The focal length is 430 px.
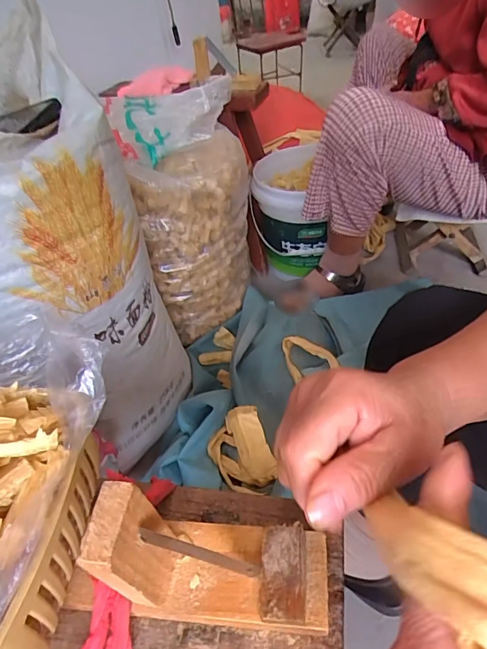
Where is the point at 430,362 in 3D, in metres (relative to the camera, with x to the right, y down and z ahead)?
(0.116, 0.023, 0.265)

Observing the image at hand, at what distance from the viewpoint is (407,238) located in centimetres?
115.3

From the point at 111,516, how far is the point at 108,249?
1.238 feet

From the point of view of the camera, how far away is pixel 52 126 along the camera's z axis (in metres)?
0.492

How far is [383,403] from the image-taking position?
0.211 m

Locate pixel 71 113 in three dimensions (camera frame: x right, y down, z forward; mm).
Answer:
(-195, -238, 483)

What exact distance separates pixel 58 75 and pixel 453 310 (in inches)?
19.43

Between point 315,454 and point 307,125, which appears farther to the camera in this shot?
point 307,125

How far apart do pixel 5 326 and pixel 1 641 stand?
1.179 feet

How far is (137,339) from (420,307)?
0.388m

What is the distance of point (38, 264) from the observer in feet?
1.570

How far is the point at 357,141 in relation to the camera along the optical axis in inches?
27.80

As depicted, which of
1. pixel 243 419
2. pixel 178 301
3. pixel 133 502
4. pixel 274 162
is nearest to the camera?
pixel 133 502

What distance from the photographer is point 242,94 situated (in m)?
0.888

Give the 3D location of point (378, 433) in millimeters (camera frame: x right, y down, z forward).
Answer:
(66, 53, 209)

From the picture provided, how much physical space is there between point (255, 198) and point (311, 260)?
200mm

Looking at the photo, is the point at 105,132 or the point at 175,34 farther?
the point at 175,34

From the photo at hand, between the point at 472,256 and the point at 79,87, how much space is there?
3.153 feet

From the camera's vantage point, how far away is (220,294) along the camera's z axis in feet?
2.915

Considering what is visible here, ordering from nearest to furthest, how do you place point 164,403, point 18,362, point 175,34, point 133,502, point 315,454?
1. point 315,454
2. point 133,502
3. point 18,362
4. point 164,403
5. point 175,34

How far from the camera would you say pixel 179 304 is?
2.794 ft

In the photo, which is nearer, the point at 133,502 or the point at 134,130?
the point at 133,502

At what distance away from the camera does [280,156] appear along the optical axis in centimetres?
108.3
